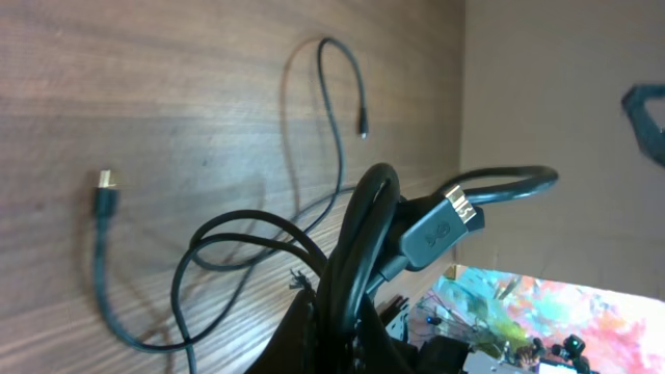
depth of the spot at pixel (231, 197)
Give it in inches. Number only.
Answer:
12.7
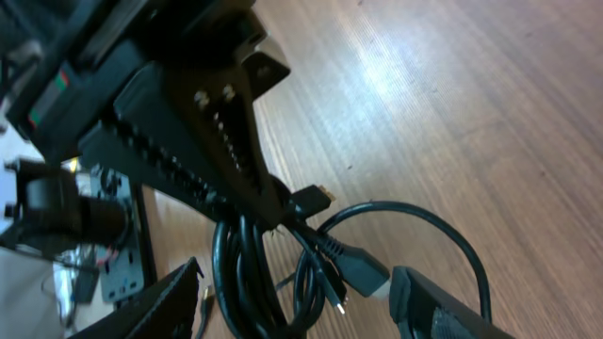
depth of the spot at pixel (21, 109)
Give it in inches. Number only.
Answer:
4.4
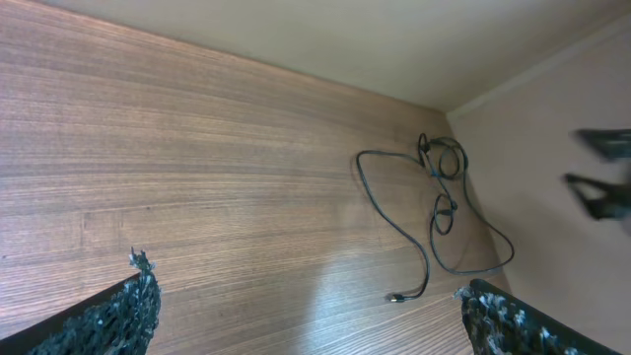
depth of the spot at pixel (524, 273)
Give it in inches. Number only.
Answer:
33.3
